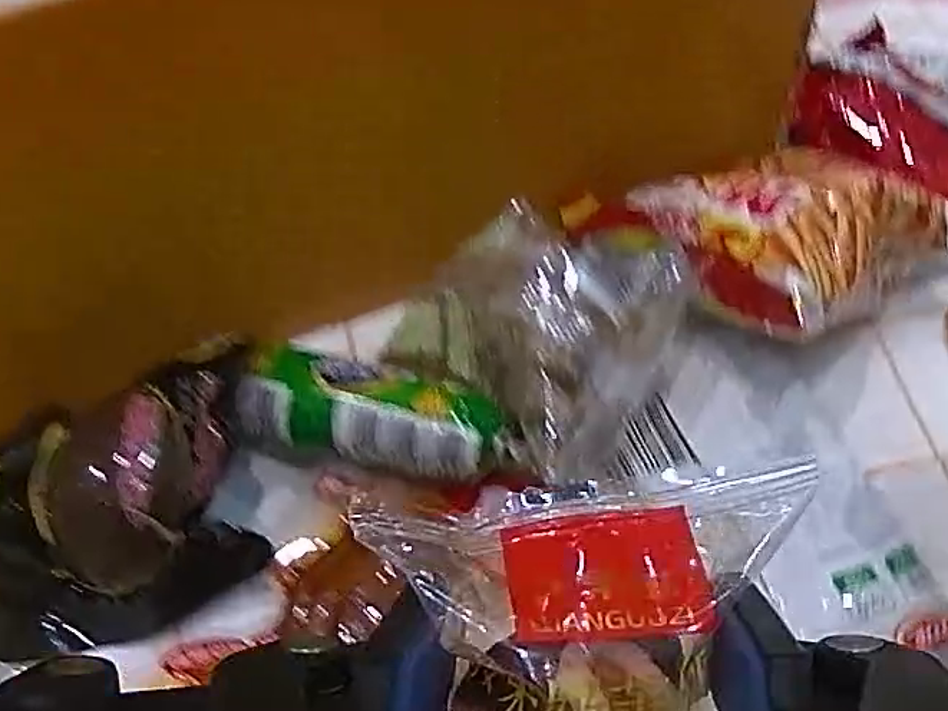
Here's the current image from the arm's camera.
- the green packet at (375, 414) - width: 2.2 cm
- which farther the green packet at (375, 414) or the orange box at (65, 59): the green packet
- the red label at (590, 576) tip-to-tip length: 2.6 cm
